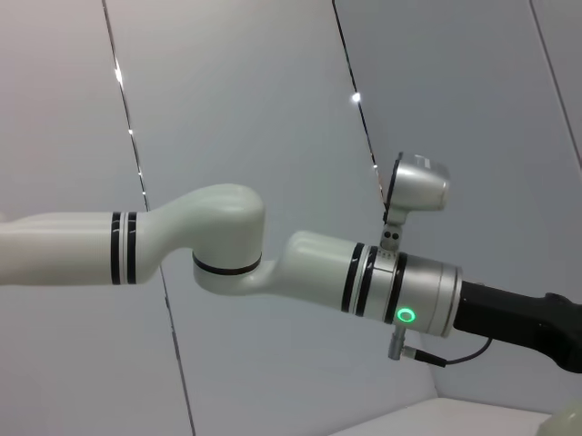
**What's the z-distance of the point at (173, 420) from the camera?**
The point at (173, 420) sits about 80.9cm away.

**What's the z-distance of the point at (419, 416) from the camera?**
The point at (419, 416) sits about 84.1cm away.

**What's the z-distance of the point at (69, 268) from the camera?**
The point at (69, 268) sits about 41.1cm away.

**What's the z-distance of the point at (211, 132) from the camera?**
The point at (211, 132) sits about 89.7cm away.

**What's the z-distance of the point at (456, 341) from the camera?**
The point at (456, 341) sits about 85.8cm away.

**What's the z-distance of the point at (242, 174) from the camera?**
The point at (242, 174) sits about 90.0cm away.

